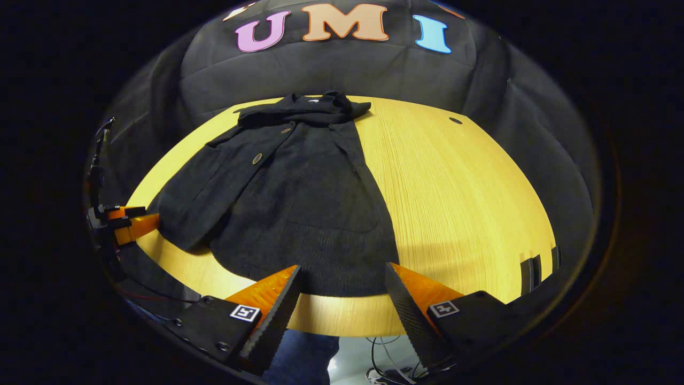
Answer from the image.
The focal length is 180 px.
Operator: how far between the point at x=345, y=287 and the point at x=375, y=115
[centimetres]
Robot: It's about 45.1 centimetres.
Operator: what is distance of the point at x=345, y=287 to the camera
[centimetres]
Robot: It's about 14.7 centimetres away.
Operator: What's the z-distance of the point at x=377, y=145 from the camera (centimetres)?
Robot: Approximately 29.7 centimetres.
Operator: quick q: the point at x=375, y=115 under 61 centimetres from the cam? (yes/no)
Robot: Yes
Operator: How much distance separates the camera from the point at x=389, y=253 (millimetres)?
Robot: Around 167 millimetres.
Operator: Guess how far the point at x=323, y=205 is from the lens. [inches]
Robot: Estimated at 7.9 inches.
